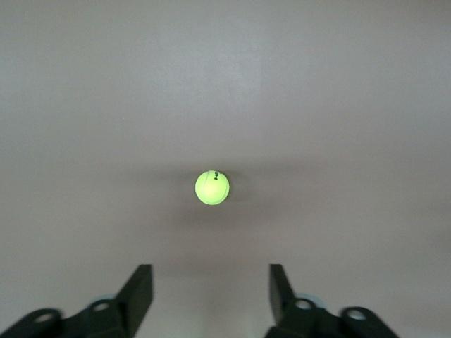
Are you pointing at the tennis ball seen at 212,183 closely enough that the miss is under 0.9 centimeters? no
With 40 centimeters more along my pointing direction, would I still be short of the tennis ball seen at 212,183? no
